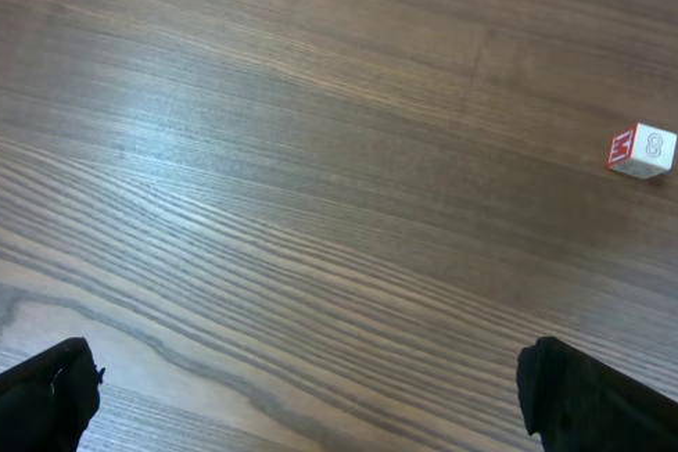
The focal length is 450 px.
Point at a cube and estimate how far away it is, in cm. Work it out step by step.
Position in the image: (644, 144)
Edge pixels: (636, 176), (648, 125)
Size in the image = √((648 − 636)² + (176 − 125)²) = 52 px
Real size ≈ 4.0 cm
Depth = focal length × real size / size in the image = 450 × 4.0 / 52 = 34.6 cm
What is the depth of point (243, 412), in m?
0.33
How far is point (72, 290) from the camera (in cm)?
34.4
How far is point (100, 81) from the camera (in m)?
0.38
